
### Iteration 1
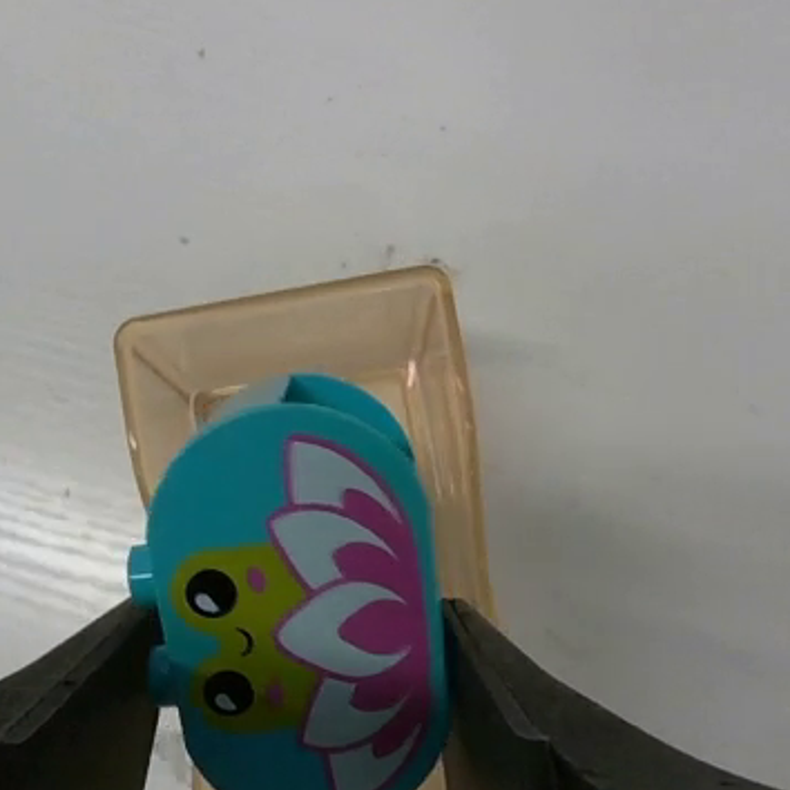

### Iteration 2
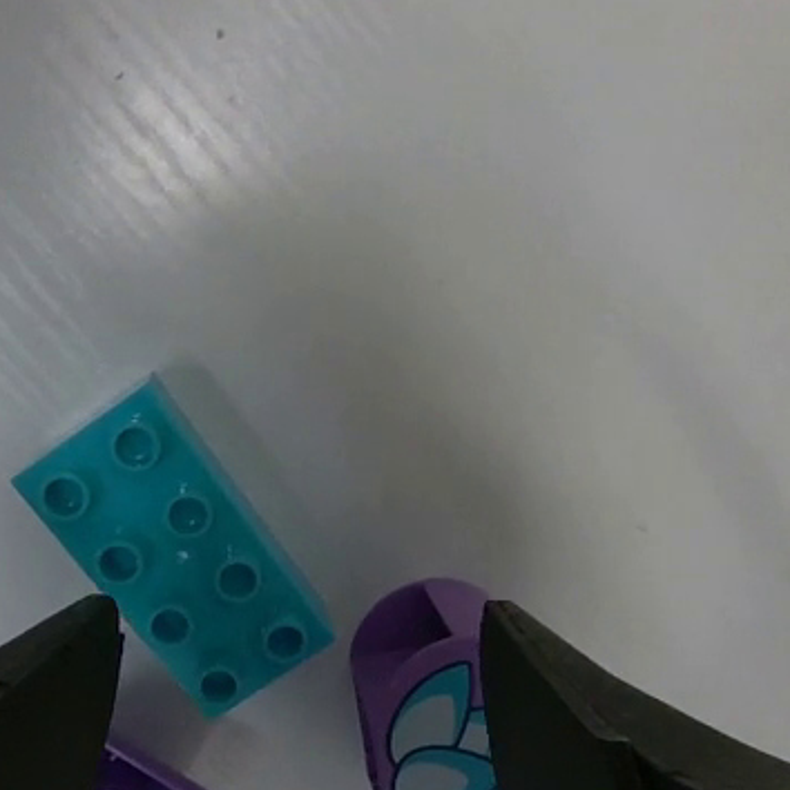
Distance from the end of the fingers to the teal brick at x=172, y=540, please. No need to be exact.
around 32 millimetres

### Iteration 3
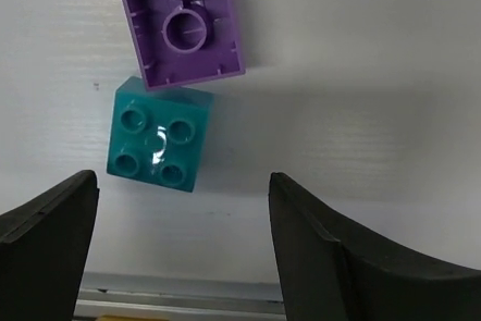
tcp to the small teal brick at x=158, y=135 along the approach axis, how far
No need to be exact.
around 7 millimetres

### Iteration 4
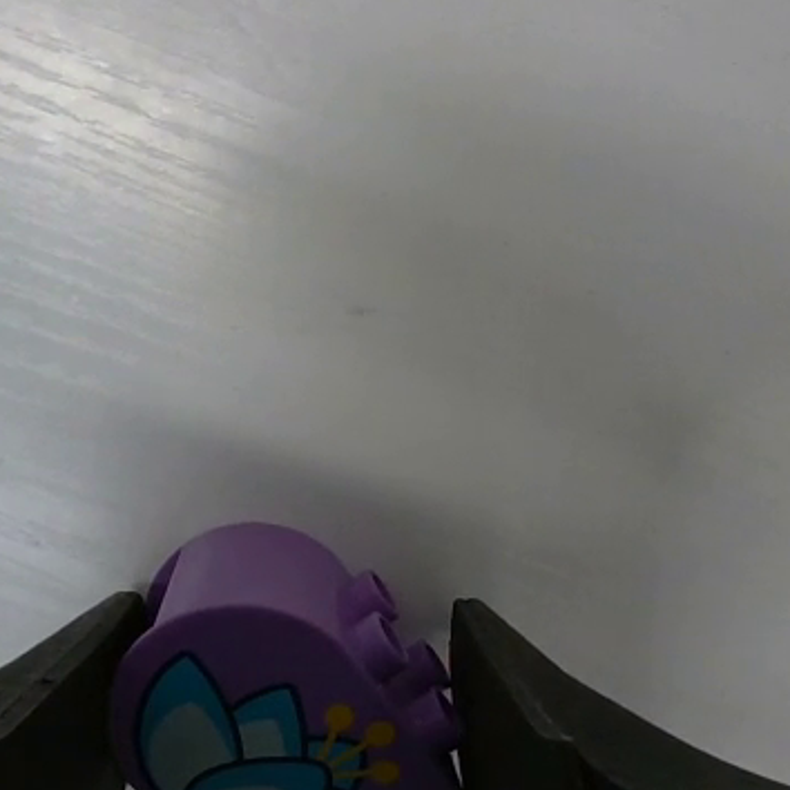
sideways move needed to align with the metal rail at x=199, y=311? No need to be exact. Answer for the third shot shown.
7 millimetres to the right
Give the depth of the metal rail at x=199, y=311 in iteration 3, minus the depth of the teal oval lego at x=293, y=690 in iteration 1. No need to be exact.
69 millimetres
